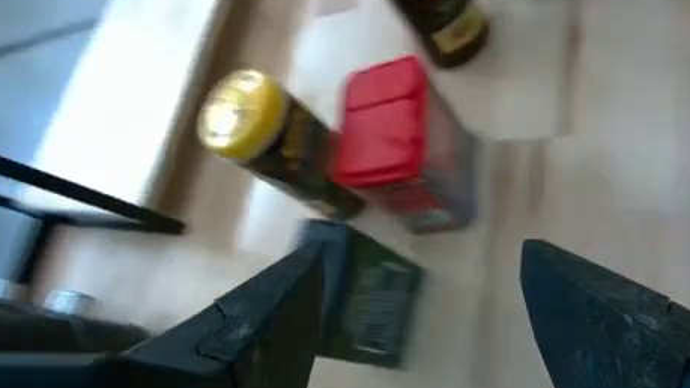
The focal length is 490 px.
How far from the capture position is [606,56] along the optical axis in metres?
0.265

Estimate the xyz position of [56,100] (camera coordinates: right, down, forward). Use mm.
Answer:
(-1641, -538, 2842)

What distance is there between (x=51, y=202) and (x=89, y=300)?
4.71 inches

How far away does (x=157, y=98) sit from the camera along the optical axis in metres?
0.419

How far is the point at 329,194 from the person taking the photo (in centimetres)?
29.0

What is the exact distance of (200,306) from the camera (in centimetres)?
36.2

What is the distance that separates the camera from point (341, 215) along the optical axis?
12.29 inches

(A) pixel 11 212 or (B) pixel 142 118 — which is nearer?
(B) pixel 142 118

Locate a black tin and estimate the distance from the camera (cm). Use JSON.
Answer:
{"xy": [375, 300], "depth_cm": 23.4}

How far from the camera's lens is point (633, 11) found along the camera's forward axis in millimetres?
266

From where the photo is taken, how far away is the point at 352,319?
0.723 feet

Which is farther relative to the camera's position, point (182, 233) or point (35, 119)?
point (35, 119)

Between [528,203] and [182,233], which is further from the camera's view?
[182,233]

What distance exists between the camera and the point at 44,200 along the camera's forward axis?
45.0 centimetres

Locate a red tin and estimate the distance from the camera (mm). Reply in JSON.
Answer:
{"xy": [393, 146], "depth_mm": 219}

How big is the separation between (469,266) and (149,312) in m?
0.258

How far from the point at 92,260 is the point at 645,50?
46.4cm

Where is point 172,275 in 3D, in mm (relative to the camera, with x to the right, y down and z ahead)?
(-135, 64, 391)

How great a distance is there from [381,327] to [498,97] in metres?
0.156
